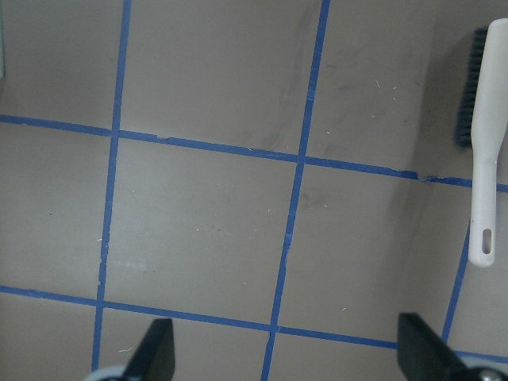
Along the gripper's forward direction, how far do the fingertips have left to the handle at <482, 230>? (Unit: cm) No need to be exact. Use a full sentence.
Projected onto the approach axis, the distance from the fingertips to the handle at <482, 230> comes to 25 cm.
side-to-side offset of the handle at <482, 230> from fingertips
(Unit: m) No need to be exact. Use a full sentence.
Laterally, the handle at <482, 230> lies away from the gripper tips by 0.23 m right.
